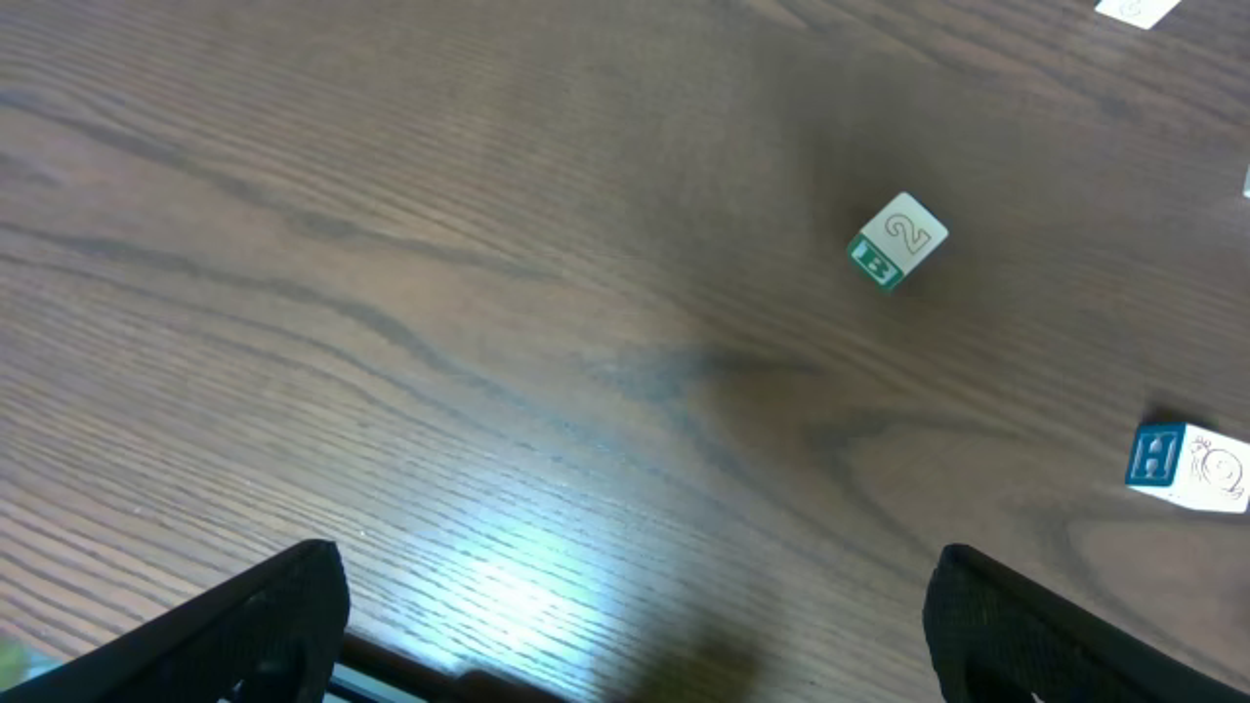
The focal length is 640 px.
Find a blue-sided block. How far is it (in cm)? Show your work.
Position in the image: (1157, 446)
Opposite edges: (1148, 485), (1162, 424)
Size in pixels = √((1162 − 1148)² + (485 − 424)²) = 63 px
Actual size ≈ 2.9 cm
Depth = focal length × actual size / size in pixels = 640 × 2.9 / 63 = 29.5 cm
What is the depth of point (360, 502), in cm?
31.9
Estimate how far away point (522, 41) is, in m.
0.359
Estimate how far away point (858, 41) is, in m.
0.347
